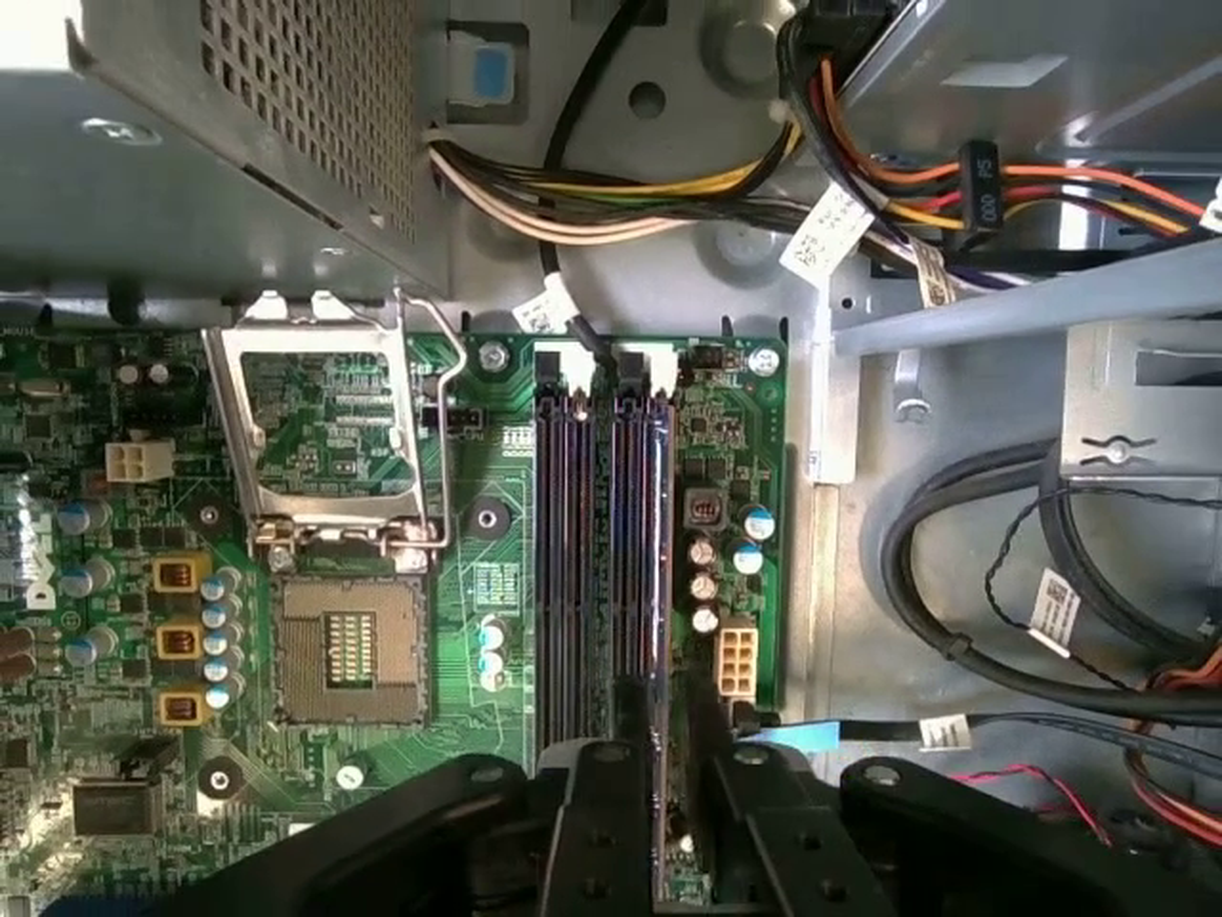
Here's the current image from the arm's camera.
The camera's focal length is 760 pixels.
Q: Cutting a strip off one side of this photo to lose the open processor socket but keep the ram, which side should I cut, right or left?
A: Left
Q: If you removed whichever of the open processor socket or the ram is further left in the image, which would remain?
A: The ram
